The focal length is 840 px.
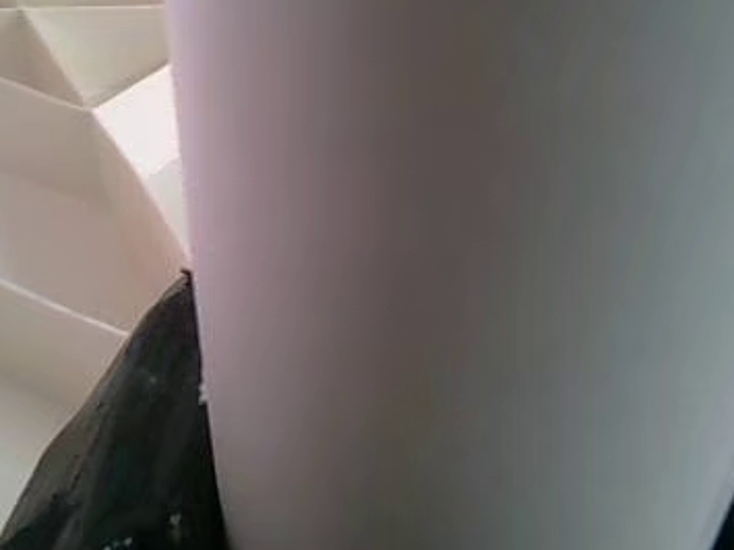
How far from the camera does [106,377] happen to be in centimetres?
7.0

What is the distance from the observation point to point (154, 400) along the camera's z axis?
0.07m

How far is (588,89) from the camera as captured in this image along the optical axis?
0.160 ft

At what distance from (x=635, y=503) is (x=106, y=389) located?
4.1 centimetres

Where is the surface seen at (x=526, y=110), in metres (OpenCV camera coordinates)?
(0.010, -0.010, 0.050)

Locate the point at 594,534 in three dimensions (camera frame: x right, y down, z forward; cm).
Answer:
(1.5, 1.7, 5.6)

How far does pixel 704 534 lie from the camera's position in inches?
2.42

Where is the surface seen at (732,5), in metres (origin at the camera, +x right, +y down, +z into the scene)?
(0.021, -0.015, 0.046)

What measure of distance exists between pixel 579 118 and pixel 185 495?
0.04 meters

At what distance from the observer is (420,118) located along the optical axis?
0.05 meters

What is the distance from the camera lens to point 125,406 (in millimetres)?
66

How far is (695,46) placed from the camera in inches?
1.86

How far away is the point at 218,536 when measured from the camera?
65 mm

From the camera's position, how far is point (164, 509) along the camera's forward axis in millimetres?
59

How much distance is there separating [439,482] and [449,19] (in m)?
0.03
